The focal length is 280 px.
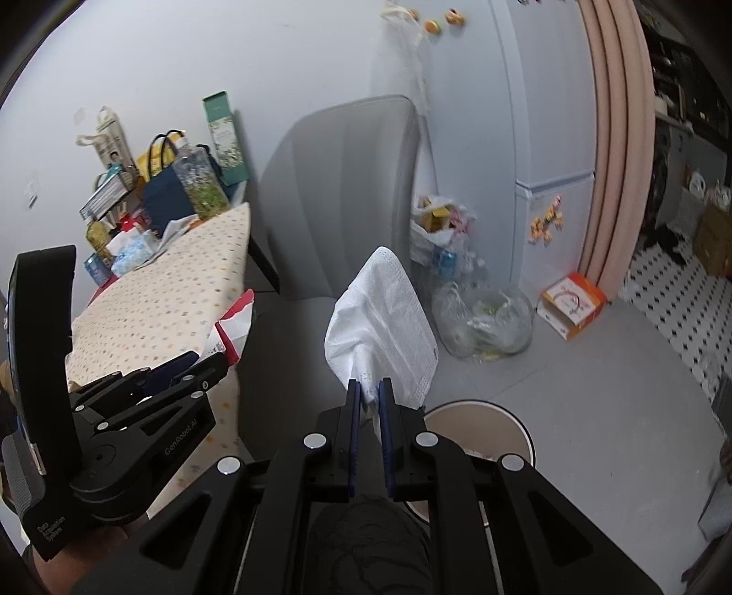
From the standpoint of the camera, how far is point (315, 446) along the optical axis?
0.242 ft

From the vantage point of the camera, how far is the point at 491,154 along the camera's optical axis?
2.351ft

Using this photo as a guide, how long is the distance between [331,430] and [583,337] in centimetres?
122.1

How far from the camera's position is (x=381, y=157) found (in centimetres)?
35.7

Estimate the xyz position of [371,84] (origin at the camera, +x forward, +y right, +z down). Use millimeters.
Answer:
(803, 22, -870)

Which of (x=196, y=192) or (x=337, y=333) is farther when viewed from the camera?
(x=196, y=192)

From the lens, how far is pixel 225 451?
208mm

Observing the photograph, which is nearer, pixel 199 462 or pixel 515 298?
pixel 199 462

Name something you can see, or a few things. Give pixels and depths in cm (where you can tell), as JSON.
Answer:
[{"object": "white tissue", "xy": [384, 327], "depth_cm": 16.0}, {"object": "clear plastic bag", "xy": [485, 321]}, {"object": "orange box", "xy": [574, 305], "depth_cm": 89.4}, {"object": "round beige bin", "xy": [481, 421], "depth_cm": 49.1}, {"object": "fridge", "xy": [540, 115], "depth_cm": 50.4}]

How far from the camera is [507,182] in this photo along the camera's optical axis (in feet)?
2.38

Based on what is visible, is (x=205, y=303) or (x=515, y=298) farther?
(x=515, y=298)

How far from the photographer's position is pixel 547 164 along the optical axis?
0.62 m

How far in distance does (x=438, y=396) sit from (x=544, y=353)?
45.2 centimetres

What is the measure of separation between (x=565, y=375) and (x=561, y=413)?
0.16 metres

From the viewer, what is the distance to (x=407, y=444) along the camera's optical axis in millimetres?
79

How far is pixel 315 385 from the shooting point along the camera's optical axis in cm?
56.0

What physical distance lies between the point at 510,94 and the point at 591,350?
960mm

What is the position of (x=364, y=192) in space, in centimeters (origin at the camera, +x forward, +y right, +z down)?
(45.9, -0.3, -21.1)
